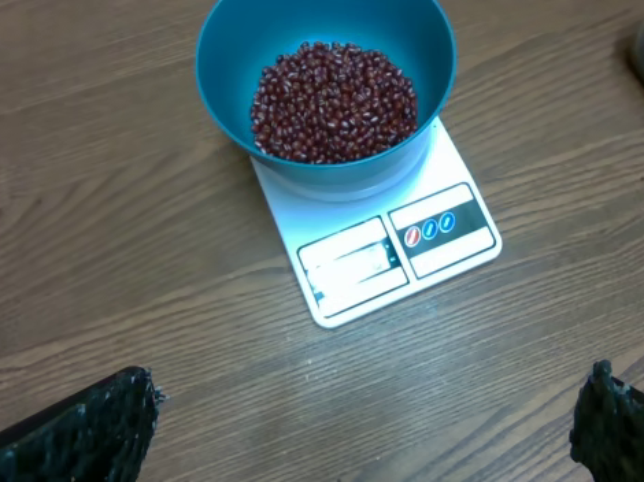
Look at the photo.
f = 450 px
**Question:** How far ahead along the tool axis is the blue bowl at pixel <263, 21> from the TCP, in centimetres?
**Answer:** 29.1 cm

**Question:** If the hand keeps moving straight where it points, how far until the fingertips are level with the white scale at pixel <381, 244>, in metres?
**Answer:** 0.222 m

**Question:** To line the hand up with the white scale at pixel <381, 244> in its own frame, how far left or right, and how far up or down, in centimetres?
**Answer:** 0.7 cm right, 7.8 cm down

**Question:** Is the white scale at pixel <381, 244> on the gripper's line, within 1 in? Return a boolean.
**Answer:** false

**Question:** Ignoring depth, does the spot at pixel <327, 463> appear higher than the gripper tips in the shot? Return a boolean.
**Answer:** false

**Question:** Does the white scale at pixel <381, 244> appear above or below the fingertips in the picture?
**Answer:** above

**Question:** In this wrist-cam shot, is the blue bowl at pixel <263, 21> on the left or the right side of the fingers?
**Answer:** left

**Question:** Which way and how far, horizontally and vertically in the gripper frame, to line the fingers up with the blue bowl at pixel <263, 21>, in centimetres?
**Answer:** 8.0 cm left, 7.1 cm up

